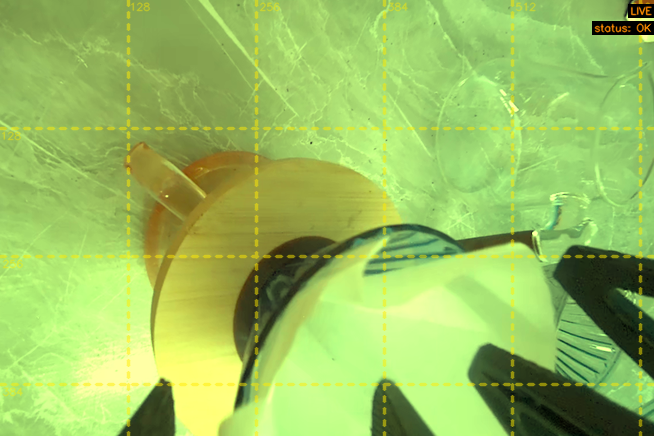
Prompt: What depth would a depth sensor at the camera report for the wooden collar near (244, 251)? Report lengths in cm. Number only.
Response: 14.8

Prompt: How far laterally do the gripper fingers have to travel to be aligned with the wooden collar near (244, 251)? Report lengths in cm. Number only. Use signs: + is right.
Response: -1.0

